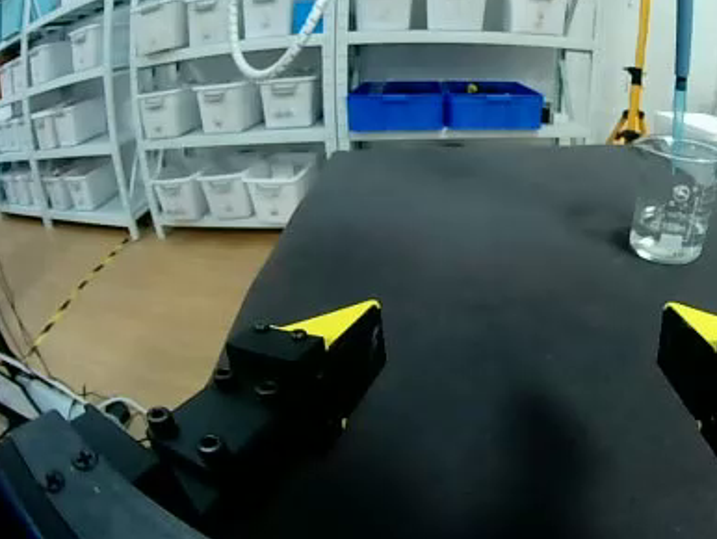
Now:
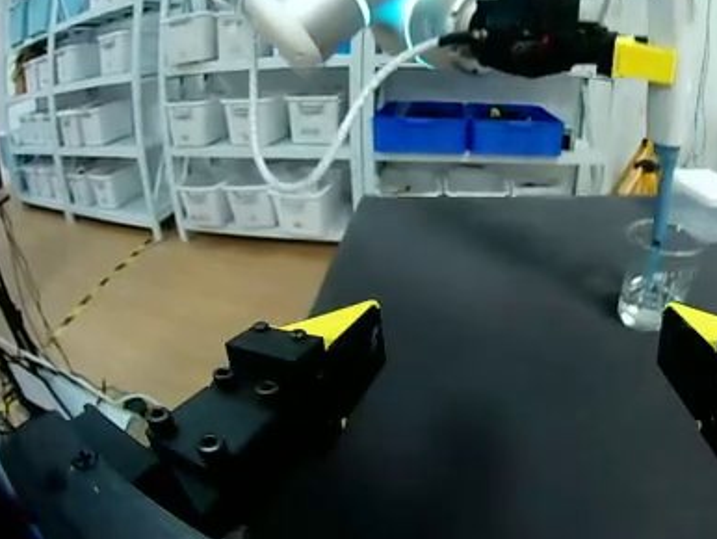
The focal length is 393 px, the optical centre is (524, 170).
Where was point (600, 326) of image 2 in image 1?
[614, 260]
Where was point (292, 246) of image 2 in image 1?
[269, 235]
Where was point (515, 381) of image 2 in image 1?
[519, 324]
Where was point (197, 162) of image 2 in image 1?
[171, 154]
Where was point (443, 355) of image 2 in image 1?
[425, 298]
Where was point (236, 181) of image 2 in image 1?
[211, 170]
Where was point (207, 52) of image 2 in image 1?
[178, 40]
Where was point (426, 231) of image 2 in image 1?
[403, 177]
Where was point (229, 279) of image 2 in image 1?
[207, 273]
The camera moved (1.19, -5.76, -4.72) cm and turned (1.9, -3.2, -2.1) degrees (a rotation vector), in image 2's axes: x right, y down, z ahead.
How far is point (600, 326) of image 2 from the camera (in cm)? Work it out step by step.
Same point in image 1: (614, 260)
Lens distortion: too large to triangulate
Depth ≈ 31.5 cm
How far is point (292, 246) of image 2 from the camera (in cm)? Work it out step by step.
Same point in image 1: (269, 235)
Lens distortion: too large to triangulate
Depth ≈ 174.8 cm
